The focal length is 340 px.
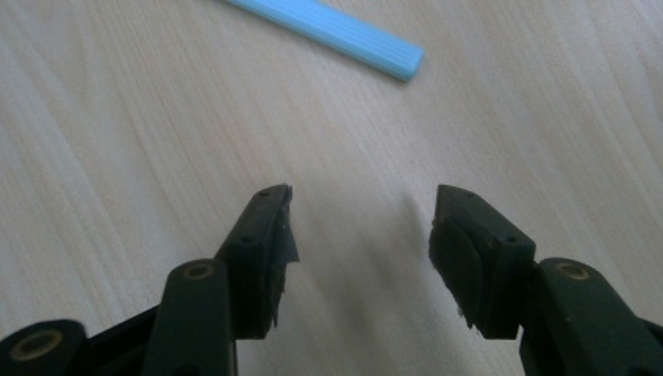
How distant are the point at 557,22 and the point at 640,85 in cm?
4.1

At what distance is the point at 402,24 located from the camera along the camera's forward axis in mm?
131

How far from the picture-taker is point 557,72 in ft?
0.435

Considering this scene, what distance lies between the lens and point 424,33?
0.131 meters

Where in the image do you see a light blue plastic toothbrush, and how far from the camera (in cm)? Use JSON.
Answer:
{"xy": [340, 32], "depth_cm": 12.6}

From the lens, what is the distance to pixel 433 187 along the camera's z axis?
0.418 ft

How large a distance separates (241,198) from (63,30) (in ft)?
0.295

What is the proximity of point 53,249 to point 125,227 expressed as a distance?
0.025 metres

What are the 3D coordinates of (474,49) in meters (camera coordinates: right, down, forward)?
(0.056, -0.054, 0.132)

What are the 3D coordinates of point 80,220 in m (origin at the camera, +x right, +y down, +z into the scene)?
(-0.089, 0.011, 0.120)

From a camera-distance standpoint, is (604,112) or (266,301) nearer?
(266,301)

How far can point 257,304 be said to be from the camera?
6.9 centimetres

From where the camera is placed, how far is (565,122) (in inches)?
5.18

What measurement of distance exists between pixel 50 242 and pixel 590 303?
15.5cm

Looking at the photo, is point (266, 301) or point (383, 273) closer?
point (266, 301)

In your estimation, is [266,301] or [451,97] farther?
[451,97]

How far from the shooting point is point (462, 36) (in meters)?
0.132

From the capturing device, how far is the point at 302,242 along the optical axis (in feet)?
0.407
